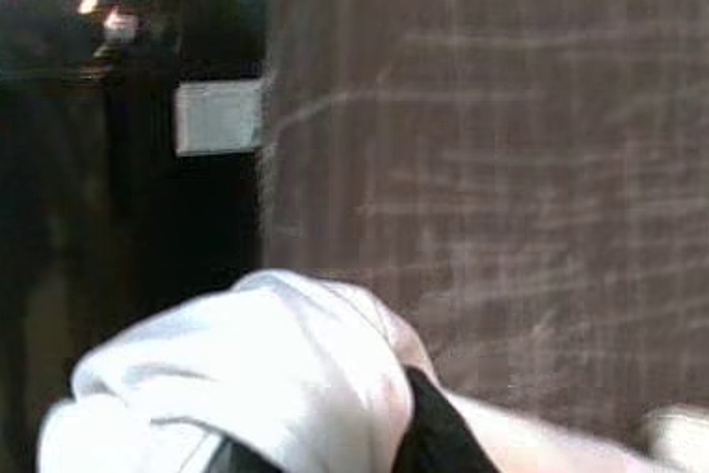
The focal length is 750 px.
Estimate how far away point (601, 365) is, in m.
0.330
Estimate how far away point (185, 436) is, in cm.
7.5
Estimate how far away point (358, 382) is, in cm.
7.6
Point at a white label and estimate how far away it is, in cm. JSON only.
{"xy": [218, 114], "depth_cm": 54.0}
